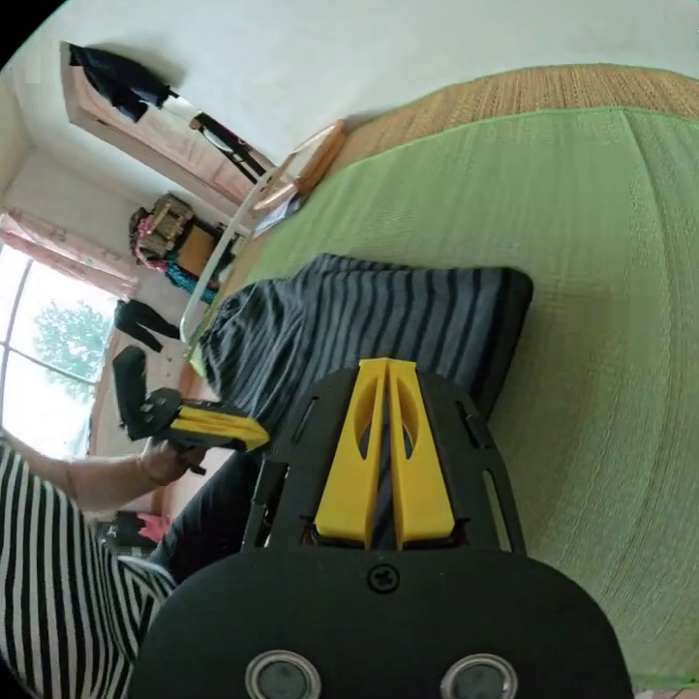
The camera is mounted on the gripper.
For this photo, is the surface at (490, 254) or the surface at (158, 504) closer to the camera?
surface at (490, 254)

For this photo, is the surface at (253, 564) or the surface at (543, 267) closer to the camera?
surface at (253, 564)

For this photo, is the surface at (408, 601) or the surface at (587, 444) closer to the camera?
surface at (408, 601)

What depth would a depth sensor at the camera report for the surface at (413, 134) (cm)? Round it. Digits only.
61

